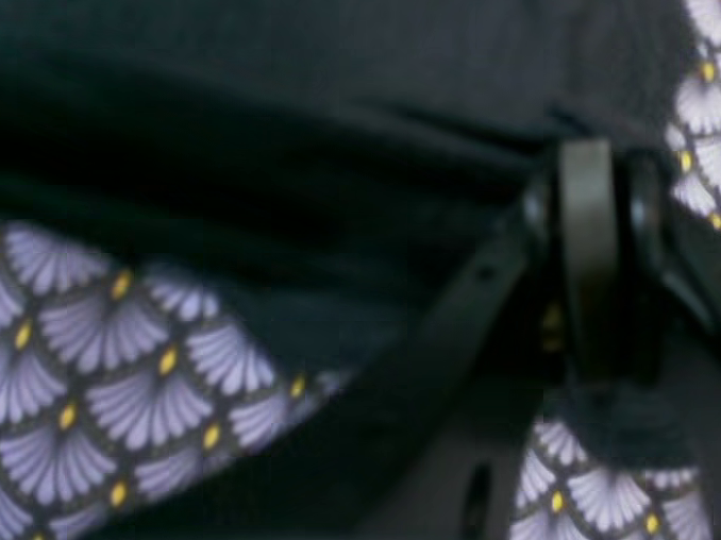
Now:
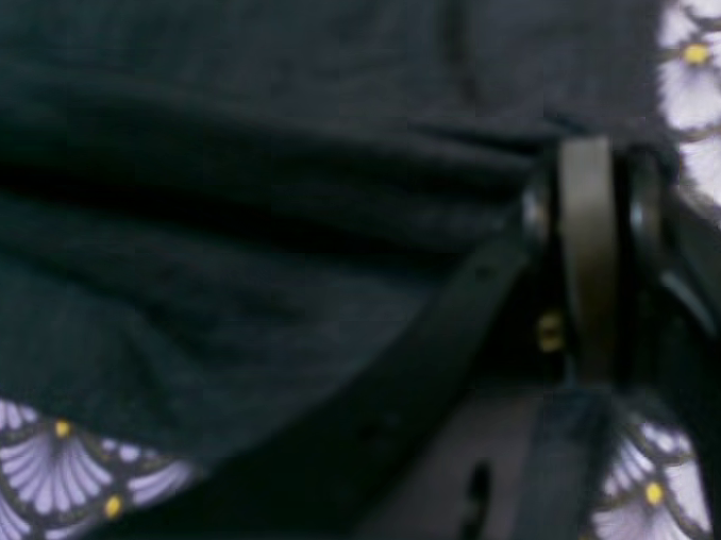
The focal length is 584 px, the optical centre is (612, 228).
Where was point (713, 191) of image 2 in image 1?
[709, 32]
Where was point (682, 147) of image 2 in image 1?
out of view
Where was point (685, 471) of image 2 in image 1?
hidden
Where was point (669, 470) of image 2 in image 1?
hidden
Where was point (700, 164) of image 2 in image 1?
[699, 10]
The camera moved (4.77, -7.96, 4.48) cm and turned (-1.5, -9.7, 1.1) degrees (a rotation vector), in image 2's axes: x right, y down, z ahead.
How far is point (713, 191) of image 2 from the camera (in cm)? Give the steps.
In image 1: (709, 32)
Lens distortion: small
Without the rotation = (709, 32) rotated by (1.5, 9.7, -1.1) degrees = (812, 3)
Parallax in y = 3 - 191 = -188 px
Pixels from centre = 3 - 228 = -225 px
Depth = (focal length × move down - pixels from centre × move ahead) / parallax = (584 × (-7.96) - (-225) × 4.48) / (-188) = (-4648.64 - (-1008)) / (-188) = -3640.64 / (-188) = 19.4 cm
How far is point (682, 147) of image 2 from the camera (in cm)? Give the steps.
In image 1: out of view, so can't triangulate
Estimated depth ≈ 19.2 cm
